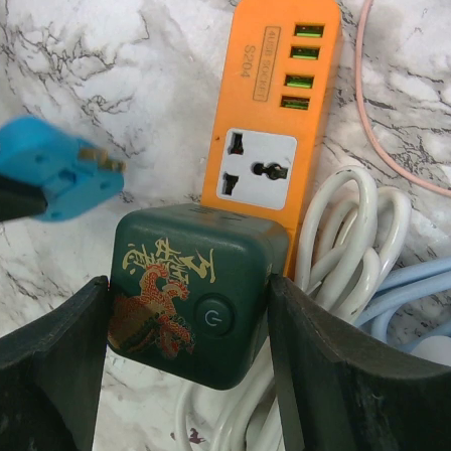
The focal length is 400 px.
Which is farther from the tips of the gripper's fingers, the orange socket block at (283,57) or the dark green plug?
the orange socket block
Which horizontal direction in the frame should the gripper slide to get away from the blue plug adapter?
right
To drag the orange socket block at (283,57) across to the blue plug adapter, does it go up or down in the image?
down
If the gripper were moved 10 cm forward, would its fingertips pass beyond the blue plug adapter? True or false?
true
